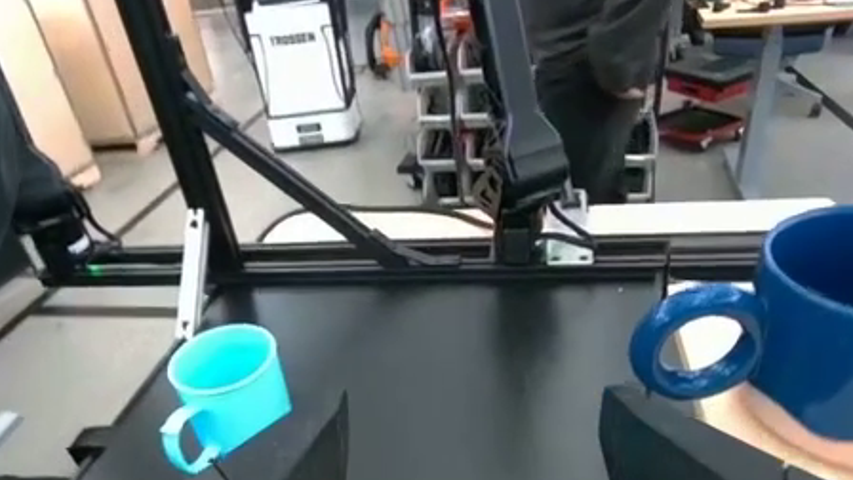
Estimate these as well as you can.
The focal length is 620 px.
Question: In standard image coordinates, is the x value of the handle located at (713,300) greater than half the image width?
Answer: Yes.

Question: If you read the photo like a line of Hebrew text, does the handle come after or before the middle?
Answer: Before.

